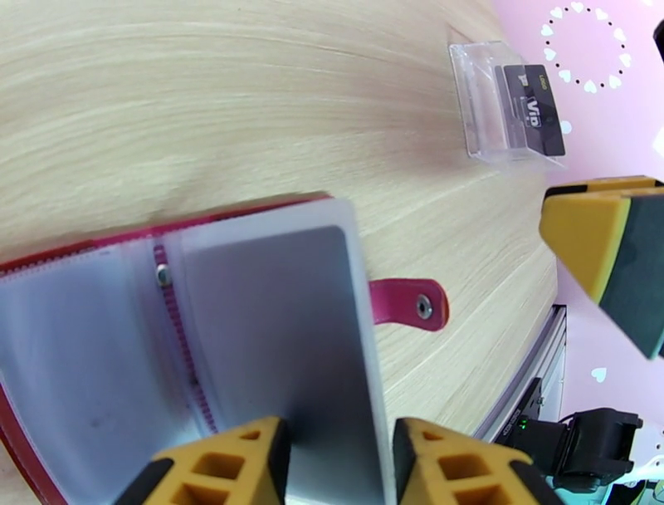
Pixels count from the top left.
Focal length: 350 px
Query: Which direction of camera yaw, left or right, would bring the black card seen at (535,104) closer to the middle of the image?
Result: Right.
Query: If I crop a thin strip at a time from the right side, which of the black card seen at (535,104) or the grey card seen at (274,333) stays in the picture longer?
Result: The grey card.
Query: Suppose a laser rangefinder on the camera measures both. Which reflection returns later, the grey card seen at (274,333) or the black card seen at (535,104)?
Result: The black card.
